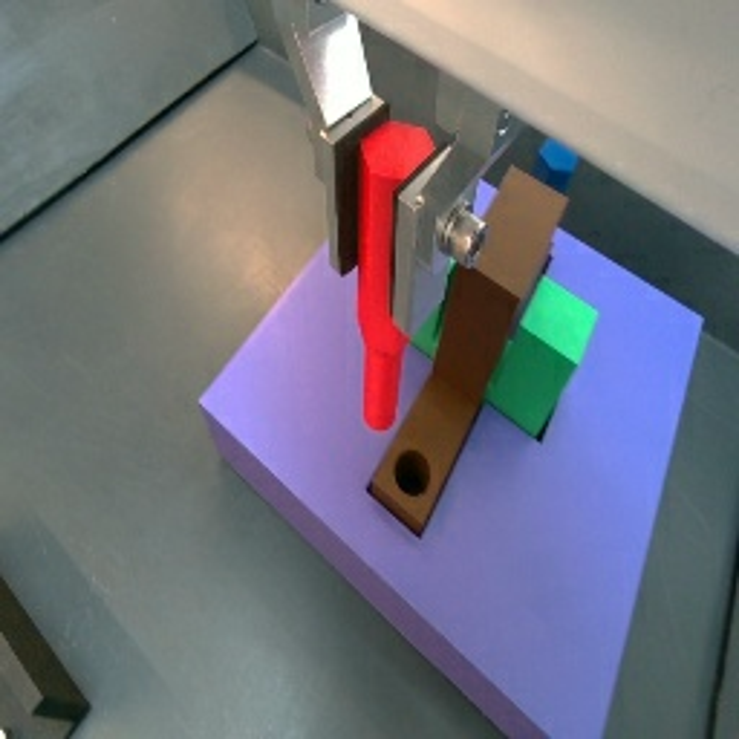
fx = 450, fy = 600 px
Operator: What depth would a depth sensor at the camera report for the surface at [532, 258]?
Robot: Roughly 19.8 centimetres.
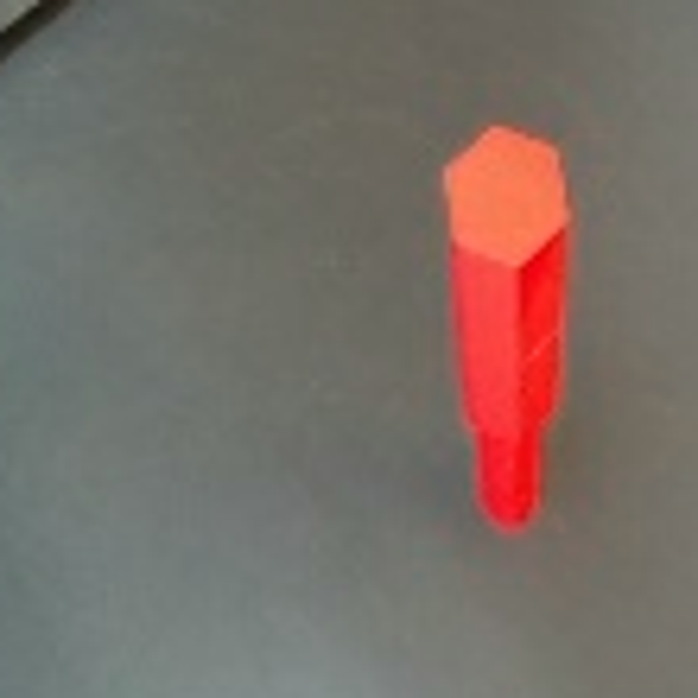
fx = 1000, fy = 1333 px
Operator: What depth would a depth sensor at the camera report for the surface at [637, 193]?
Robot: Roughly 28.1 centimetres.
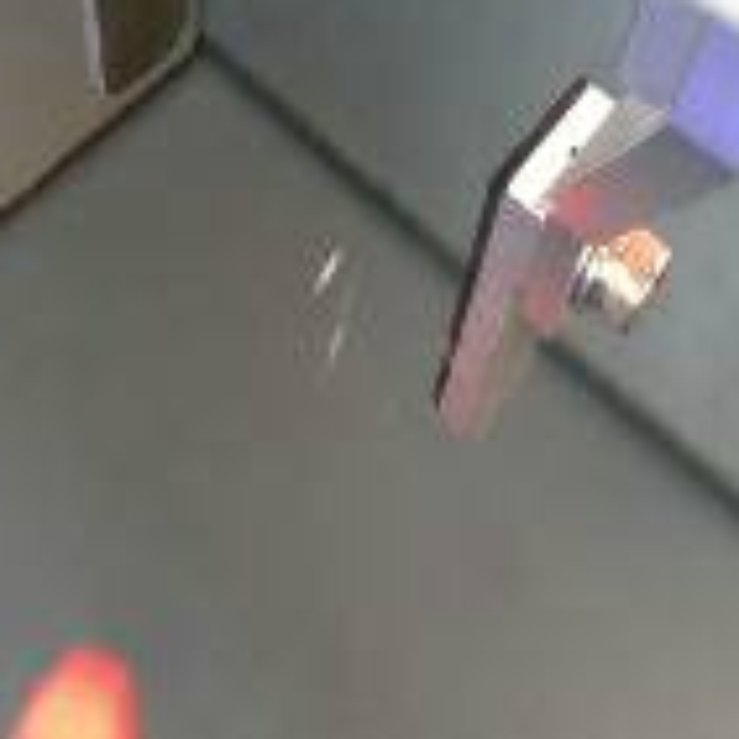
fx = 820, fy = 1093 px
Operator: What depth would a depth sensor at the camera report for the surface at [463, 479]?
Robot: Roughly 31.7 centimetres.
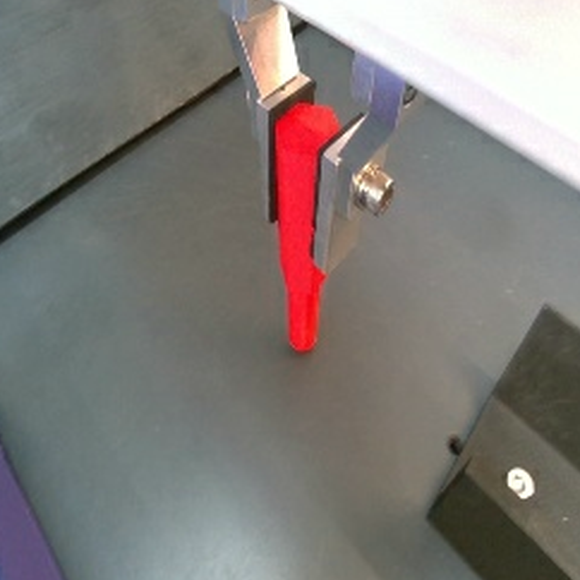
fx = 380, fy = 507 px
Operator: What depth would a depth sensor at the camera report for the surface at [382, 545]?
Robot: Roughly 15.8 centimetres.
